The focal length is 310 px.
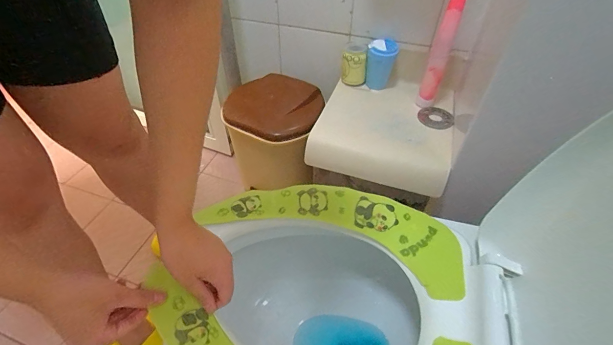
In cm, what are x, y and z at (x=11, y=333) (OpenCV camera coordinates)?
(-69.7, 37.9, 74.1)

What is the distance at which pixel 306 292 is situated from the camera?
589mm

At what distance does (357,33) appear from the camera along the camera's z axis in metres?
0.805

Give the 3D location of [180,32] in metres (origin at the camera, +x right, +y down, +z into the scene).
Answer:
(-0.112, -0.124, 0.278)

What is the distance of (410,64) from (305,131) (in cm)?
33.9

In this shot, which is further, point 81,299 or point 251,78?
point 251,78

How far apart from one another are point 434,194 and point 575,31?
14.18 inches

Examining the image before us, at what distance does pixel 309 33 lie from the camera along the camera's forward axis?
88.3 centimetres

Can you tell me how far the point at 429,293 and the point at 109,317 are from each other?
38.8 centimetres

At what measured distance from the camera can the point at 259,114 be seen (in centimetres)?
81.9

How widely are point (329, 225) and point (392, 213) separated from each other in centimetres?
10.0

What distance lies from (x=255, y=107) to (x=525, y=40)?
1.942 feet

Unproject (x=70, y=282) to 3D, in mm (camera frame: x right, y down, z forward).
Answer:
(-247, 115, 328)

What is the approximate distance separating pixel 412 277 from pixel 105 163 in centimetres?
54.8

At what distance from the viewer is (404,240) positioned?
0.468 m

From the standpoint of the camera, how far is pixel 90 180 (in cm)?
103.1

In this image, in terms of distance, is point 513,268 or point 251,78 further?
point 251,78

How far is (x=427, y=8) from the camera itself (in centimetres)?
75.4

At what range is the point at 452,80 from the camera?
85.9 centimetres

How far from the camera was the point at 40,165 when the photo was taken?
0.463 m

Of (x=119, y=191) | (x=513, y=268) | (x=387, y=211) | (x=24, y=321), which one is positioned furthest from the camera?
(x=24, y=321)

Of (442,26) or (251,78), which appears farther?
(251,78)

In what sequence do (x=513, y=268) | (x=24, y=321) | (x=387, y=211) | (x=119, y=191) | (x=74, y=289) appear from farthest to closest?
1. (x=24, y=321)
2. (x=119, y=191)
3. (x=387, y=211)
4. (x=513, y=268)
5. (x=74, y=289)
